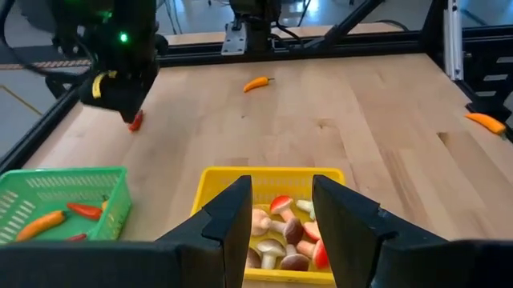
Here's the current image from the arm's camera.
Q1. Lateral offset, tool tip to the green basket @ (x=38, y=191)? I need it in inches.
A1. 11.3 in left

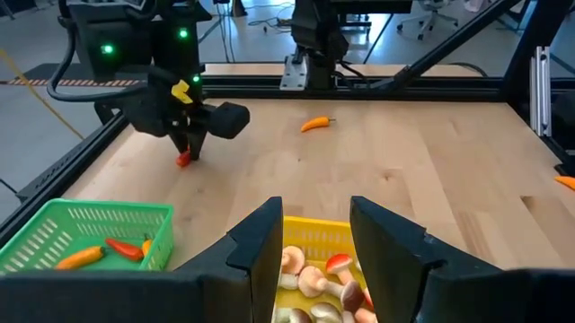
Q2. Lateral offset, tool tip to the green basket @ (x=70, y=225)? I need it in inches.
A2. 10.6 in left

